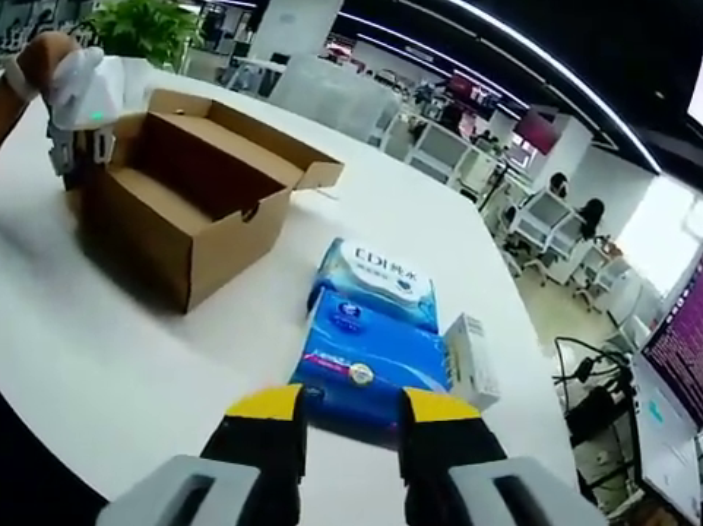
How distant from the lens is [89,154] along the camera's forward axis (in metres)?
0.237

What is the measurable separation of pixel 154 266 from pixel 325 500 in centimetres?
24.9

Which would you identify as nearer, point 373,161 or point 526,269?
point 373,161

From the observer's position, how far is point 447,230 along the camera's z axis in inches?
28.45

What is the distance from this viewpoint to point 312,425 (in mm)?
230

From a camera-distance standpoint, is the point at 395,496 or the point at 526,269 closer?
the point at 395,496

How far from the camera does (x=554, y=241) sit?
2.758 meters

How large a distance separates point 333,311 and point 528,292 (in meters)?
3.048

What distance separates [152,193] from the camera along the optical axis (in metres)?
0.361

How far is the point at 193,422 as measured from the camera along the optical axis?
0.613ft

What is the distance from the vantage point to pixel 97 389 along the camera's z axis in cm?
16.1

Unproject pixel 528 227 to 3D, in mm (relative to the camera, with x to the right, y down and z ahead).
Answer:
(1625, -313, 2492)

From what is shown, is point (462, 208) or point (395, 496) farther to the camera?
point (462, 208)

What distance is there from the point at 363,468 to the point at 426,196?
30.69 inches

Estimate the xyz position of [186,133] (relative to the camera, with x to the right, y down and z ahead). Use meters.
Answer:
(-0.225, -0.176, 0.353)

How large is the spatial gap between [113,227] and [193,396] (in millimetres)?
196

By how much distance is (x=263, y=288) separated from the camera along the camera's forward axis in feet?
1.079
